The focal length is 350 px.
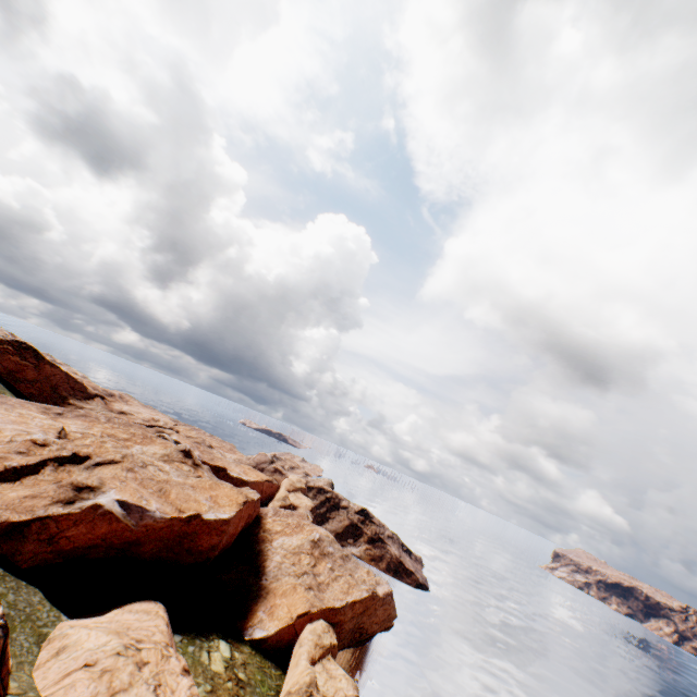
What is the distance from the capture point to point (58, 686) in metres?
19.0

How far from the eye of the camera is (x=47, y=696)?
1858 cm

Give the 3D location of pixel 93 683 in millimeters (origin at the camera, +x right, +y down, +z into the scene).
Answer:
(-14118, 18513, 19266)

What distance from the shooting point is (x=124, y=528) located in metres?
31.7

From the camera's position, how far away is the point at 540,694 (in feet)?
181

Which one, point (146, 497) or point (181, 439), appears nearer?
point (146, 497)

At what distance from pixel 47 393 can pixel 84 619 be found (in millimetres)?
52042

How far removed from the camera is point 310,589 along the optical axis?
147ft

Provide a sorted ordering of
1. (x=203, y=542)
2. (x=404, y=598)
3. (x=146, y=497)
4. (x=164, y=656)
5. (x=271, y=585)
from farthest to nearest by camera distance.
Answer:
(x=404, y=598), (x=271, y=585), (x=203, y=542), (x=146, y=497), (x=164, y=656)

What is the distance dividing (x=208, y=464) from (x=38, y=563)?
41.5 meters

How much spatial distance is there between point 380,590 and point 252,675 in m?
21.7

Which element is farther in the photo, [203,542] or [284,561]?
[284,561]

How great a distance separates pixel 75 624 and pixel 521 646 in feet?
268

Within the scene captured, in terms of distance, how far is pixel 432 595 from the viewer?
77188 millimetres

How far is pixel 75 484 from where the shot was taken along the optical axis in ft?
104

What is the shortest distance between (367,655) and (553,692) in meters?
37.1

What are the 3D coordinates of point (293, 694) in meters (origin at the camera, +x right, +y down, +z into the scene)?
(-4.78, 30.04, 30.28)

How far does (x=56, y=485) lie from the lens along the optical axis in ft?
102

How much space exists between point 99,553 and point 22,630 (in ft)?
34.6

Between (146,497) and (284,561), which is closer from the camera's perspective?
(146,497)

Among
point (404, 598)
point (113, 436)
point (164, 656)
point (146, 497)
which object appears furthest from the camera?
point (404, 598)

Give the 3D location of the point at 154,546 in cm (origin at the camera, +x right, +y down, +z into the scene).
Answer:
(-2046, 2081, 3669)

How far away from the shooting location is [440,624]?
6438 centimetres
